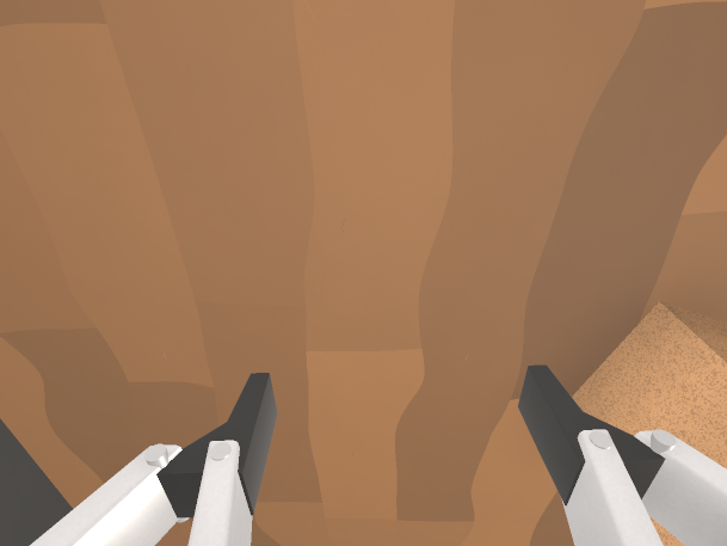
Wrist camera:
Query: Work out how far the box at [678, 390] is from the camera's viewpoint. Give it in inches. A rough figure will do.
Result: 6
Query: Work out how far the surface at [525, 445] is from the camera's viewpoint. Give it in inches. A rough figure will do.
Result: 9
Query: Find the distance between the surface at [375, 354] and the camera. Give it in inches. A rough figure will do.
Result: 7
Query: How much distance separates the camera from the surface at [718, 331], in inches? A rough figure will do.
Result: 6
Query: From the camera, how far is the surface at [492, 496], in inches? A rough figure will do.
Result: 10
Query: Which is nearer to the camera, would you say: the surface at [695, 157] or the surface at [342, 522]?
Result: surface at [695, 157]
